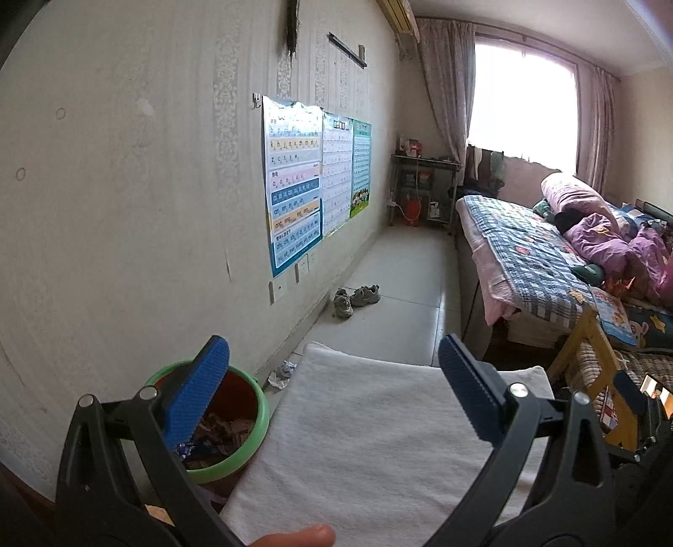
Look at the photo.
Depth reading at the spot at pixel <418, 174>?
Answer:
256.2 centimeters
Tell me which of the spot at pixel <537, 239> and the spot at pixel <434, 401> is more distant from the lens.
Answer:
the spot at pixel <537, 239>
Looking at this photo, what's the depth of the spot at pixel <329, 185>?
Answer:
115.6 centimeters
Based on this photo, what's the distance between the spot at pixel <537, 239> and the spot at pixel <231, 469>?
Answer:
152.5 centimeters
